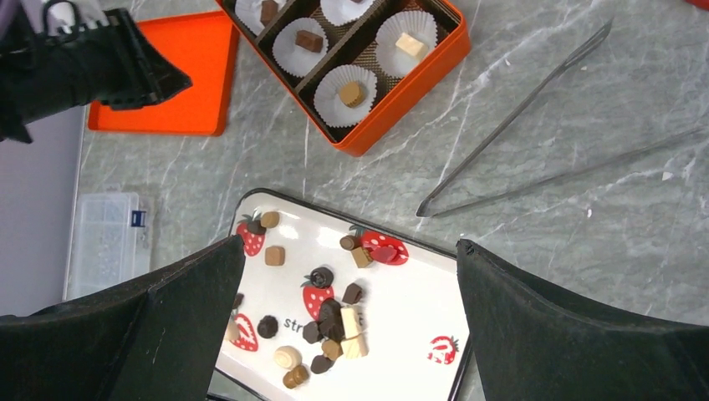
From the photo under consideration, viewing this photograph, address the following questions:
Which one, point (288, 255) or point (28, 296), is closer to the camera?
point (288, 255)

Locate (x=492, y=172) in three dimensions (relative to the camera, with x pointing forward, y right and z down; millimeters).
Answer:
(407, 147, -30)

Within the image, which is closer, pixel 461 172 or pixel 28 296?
pixel 461 172

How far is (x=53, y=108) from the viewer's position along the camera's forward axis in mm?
330

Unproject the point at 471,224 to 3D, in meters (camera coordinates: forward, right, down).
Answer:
(0.411, 0.125, 0.029)

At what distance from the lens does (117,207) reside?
0.579 meters

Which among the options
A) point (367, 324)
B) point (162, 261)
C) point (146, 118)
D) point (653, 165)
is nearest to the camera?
point (653, 165)

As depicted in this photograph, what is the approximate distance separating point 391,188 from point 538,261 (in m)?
0.182

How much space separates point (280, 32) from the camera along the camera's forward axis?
1.627 feet

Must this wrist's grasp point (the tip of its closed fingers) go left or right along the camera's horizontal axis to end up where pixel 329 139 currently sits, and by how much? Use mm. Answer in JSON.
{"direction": "left", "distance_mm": 31}

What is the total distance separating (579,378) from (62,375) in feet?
0.295

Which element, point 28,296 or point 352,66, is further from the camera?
point 28,296

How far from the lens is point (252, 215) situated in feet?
1.713

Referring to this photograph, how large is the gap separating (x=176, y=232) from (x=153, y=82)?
10.37 inches

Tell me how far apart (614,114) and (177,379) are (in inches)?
16.98

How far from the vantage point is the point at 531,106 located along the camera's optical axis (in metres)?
0.398

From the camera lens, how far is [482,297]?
116 millimetres

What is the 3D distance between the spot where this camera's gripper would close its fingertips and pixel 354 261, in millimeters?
313

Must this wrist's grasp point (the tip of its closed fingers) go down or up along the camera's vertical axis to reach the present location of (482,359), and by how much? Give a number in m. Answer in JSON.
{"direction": "down", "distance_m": 0.033}

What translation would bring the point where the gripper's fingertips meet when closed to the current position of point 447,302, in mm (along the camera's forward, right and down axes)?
(259, 103, 98)

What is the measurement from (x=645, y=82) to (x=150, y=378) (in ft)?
1.513

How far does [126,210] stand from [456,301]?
20.26 inches

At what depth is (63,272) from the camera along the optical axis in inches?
28.51

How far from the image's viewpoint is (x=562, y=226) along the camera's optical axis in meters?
0.376

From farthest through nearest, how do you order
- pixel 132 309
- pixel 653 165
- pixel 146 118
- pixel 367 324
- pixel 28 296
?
pixel 28 296
pixel 146 118
pixel 367 324
pixel 653 165
pixel 132 309

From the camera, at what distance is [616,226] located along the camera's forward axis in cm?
35.8

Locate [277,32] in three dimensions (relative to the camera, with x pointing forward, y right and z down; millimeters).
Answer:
(497, -116, -229)
